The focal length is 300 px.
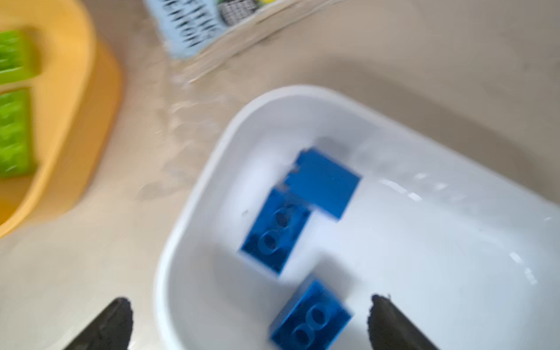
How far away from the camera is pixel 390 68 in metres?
0.243

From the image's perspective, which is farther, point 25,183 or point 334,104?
point 25,183

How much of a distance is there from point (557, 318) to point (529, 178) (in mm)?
86

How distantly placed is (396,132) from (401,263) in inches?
4.04

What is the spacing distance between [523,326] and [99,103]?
32.5 cm

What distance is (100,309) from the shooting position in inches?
8.83

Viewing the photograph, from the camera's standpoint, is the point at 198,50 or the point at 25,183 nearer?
the point at 198,50

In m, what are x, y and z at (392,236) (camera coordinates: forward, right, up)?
(0.232, 0.081, -0.041)

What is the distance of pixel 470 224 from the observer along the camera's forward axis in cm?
23.0

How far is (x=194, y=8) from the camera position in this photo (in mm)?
214

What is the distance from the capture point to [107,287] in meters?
0.225

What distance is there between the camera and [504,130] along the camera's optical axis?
0.242 metres

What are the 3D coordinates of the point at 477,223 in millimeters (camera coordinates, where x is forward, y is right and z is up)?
(227, 137, -30)

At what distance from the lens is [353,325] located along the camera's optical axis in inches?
8.97

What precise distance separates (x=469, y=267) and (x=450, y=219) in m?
0.032

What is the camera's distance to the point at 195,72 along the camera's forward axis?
22.2 centimetres

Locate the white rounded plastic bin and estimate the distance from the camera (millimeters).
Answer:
[188, 219], 167 millimeters
